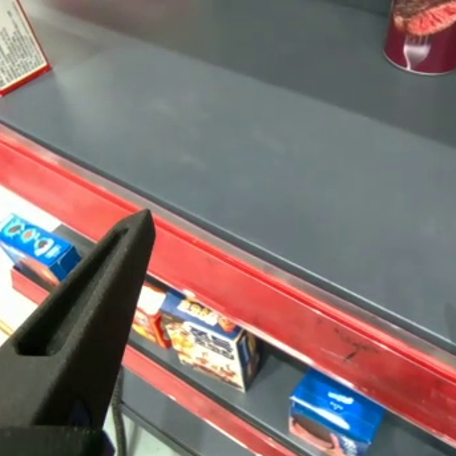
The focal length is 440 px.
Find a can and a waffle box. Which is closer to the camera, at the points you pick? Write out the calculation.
Can: at (432, 24), depth ≈ 34.3 cm
Waffle box: at (217, 347), depth ≈ 56.1 cm
Compare the depths: 34.3 < 56.1
Closer: can
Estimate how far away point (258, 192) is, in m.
0.289
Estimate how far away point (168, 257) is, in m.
0.307
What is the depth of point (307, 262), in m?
0.258
